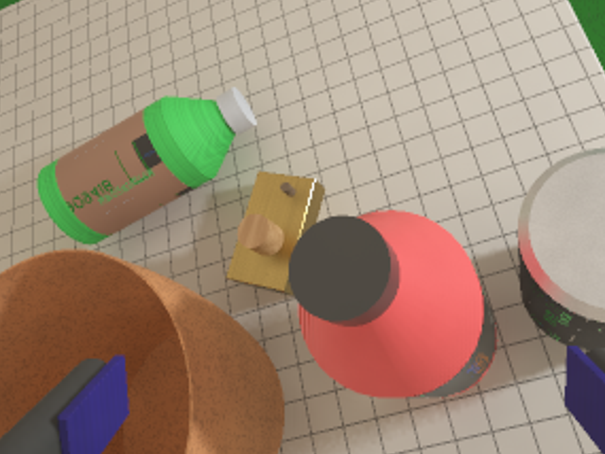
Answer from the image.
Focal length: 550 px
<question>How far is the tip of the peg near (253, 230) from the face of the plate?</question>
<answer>22 mm</answer>
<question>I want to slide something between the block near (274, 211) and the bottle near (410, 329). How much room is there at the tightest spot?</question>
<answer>57 mm</answer>
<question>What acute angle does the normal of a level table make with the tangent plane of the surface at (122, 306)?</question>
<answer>9°</answer>
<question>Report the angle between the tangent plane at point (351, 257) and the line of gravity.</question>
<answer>90°</answer>
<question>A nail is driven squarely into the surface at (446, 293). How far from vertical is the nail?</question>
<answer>60°</answer>
